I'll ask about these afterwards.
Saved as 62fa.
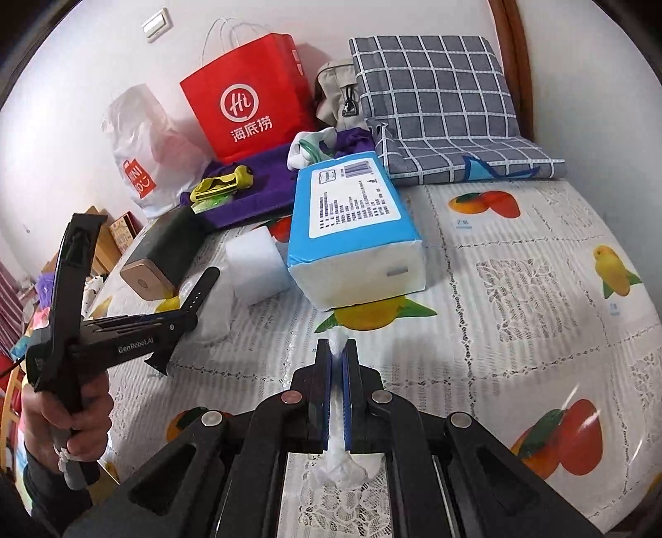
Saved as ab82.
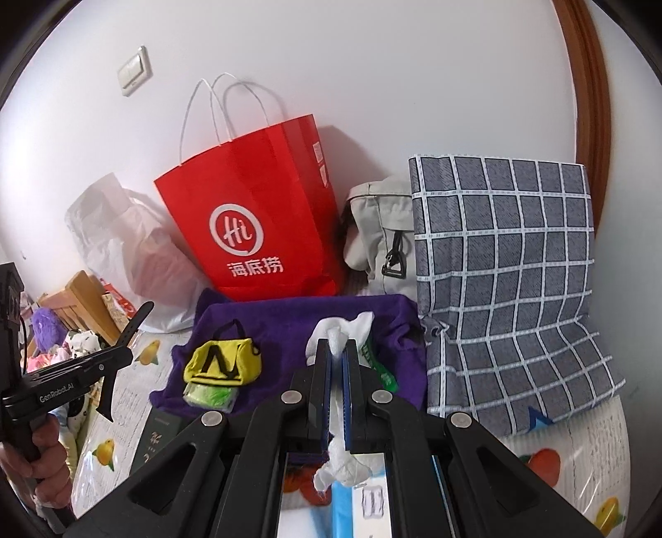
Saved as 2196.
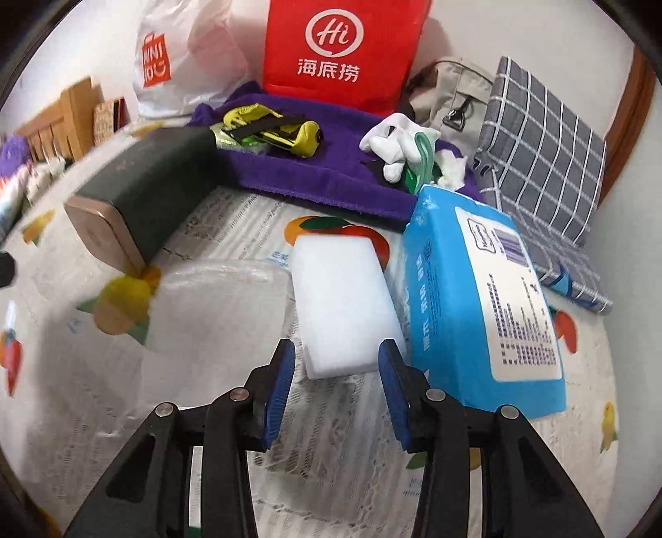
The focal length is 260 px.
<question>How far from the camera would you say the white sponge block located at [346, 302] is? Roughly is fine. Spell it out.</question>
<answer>Fourteen centimetres.</answer>
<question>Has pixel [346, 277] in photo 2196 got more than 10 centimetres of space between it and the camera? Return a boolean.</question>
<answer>True</answer>
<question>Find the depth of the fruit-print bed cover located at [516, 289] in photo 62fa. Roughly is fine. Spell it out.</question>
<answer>Sixteen centimetres.</answer>
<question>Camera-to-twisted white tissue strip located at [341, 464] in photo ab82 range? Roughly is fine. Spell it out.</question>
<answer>Eleven centimetres.</answer>
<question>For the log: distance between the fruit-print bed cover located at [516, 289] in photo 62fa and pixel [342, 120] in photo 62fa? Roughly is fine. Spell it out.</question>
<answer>Forty-one centimetres.</answer>
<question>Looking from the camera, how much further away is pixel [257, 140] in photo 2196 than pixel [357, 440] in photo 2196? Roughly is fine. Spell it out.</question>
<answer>Eleven centimetres.</answer>
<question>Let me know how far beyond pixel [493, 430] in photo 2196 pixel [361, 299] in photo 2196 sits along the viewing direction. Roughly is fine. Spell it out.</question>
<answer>Eight centimetres.</answer>
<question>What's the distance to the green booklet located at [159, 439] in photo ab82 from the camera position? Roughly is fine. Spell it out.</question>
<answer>Twenty centimetres.</answer>
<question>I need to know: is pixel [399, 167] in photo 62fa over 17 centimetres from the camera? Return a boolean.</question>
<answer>True</answer>
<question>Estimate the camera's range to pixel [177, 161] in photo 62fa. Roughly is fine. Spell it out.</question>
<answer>Forty-three centimetres.</answer>
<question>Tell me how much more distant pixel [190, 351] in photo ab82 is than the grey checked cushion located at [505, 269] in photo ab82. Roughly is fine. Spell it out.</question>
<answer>Eleven centimetres.</answer>
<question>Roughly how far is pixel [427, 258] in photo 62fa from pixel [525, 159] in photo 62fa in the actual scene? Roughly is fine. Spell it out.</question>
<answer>Twenty-one centimetres.</answer>
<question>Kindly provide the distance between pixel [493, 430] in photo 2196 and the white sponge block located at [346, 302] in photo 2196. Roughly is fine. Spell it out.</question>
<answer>Ten centimetres.</answer>
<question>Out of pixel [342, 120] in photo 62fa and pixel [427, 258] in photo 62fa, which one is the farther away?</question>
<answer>Pixel [342, 120] in photo 62fa.</answer>
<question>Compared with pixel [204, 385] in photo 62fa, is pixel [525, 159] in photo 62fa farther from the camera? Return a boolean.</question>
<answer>True</answer>
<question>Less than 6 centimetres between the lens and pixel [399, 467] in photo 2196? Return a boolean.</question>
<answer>False</answer>
